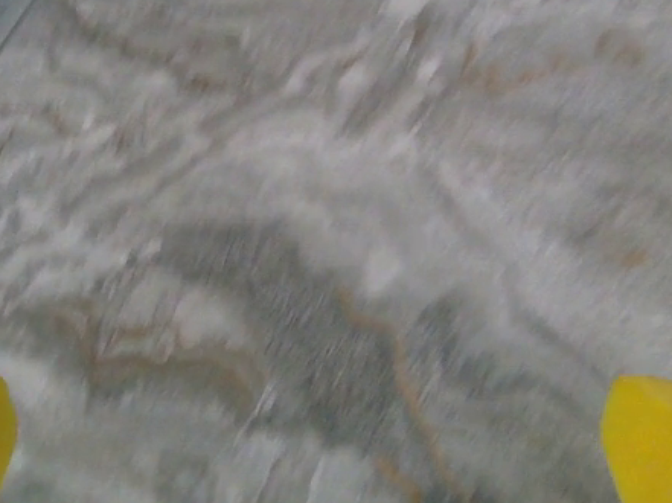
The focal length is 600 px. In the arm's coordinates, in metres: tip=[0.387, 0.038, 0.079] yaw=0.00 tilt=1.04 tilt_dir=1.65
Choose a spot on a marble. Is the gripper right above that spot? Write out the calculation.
Marble: at (369, 147)
Where the gripper would land: (335, 466)
Offset right in the image ≈ 0.014 m
Offset up in the image ≈ 0.092 m
Image right, in the arm's axes = (cos(yaw), sin(yaw)) = (cos(0.00), sin(0.00)) = (1.000, 0.000)
Image up, in the arm's axes = (-sin(yaw), cos(yaw)) = (0.000, 1.000)
Move = offset right × image right + offset up × image up = 0.014 × (1.000, 0.000) + 0.092 × (0.000, 1.000) = (0.014, 0.092) m
Target = tip + move = (0.387, 0.038) + (0.014, 0.092) = (0.401, 0.130) m
Length of the move = √(0.014² + 0.092²) = 0.093 m
Lined up (within 0.02 m)? 0.093 ≥ 0.02, so no
